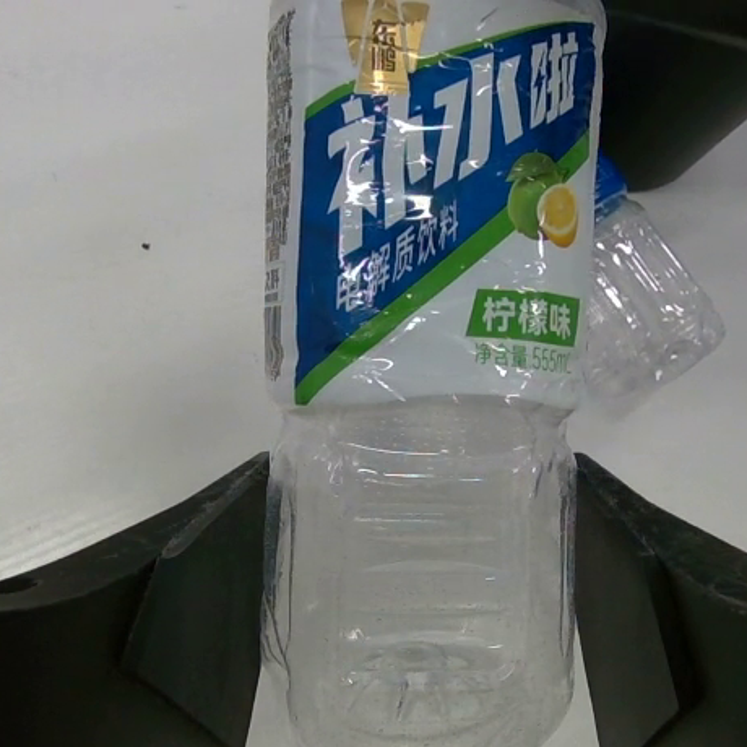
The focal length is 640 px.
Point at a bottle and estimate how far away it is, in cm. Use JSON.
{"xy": [434, 125], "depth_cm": 10.3}
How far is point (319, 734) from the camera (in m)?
0.11
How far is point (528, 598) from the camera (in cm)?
11.5
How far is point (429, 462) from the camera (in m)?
0.11
